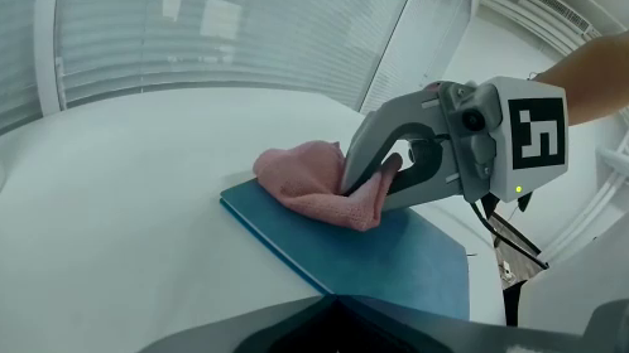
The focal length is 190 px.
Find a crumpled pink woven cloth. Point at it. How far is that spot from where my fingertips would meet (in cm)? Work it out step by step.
Where the fingertips would meet: pixel (345, 291), depth ≈ 11.0 cm
Crumpled pink woven cloth: pixel (306, 177), depth ≈ 14.7 cm
Ahead = object depth - fingertip depth = 14.7 - 11.0 = 3.7 cm
Right of the fingertips ≈ -2.8 cm
Down from the fingertips ≈ -7.4 cm
Distance = sqrt(ahead^2 + right^2 + down^2) = sqrt(3.7^2 + (-2.8)^2 + (-7.4)^2) = 8.7 cm
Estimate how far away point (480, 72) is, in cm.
206.0
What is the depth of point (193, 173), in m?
0.15
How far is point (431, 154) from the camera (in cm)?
15.6
